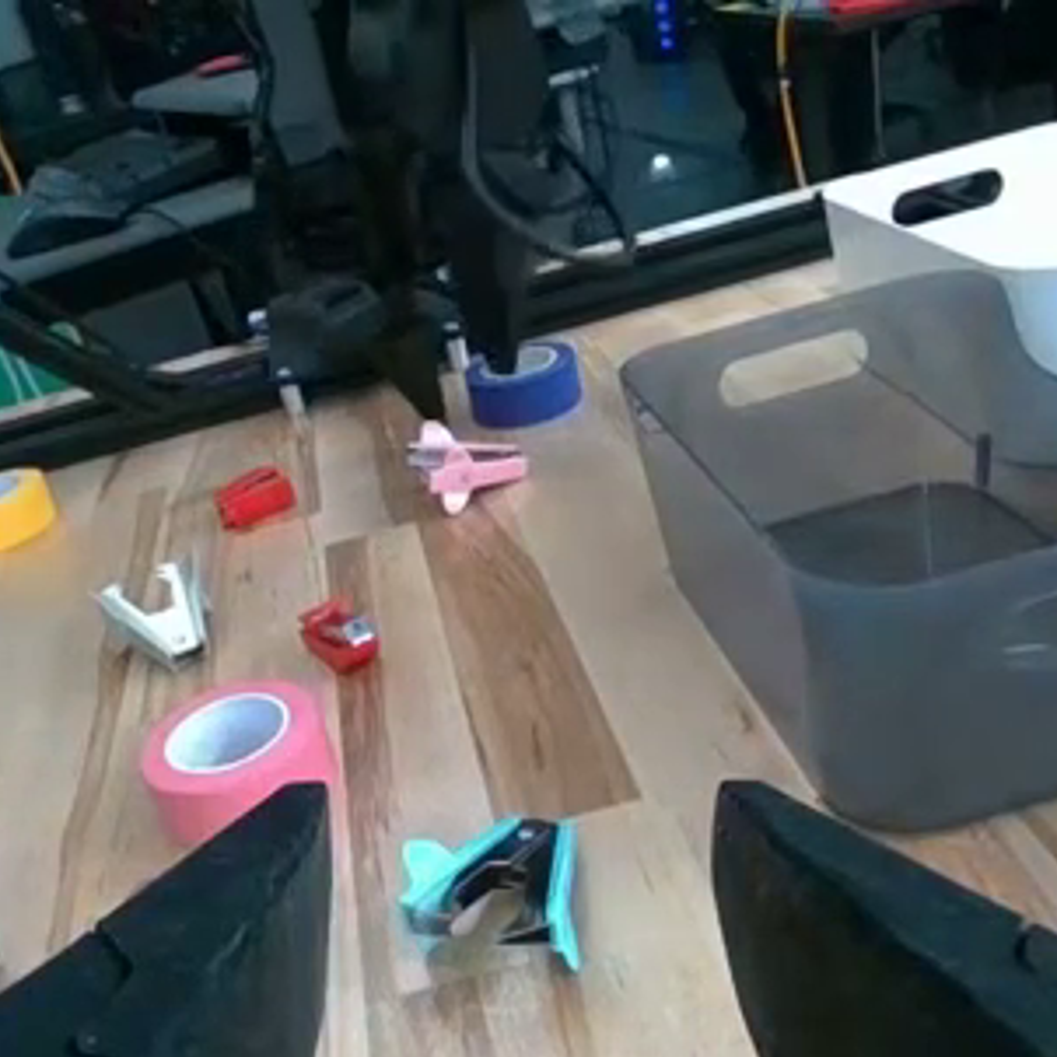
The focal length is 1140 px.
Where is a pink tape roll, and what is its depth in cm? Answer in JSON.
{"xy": [243, 747], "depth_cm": 38.4}
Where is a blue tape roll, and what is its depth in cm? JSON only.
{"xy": [523, 400], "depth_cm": 60.4}
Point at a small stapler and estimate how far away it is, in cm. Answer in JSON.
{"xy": [516, 859], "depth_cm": 30.5}
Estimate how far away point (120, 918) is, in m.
0.077
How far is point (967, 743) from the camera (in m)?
0.278
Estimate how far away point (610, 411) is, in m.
0.594
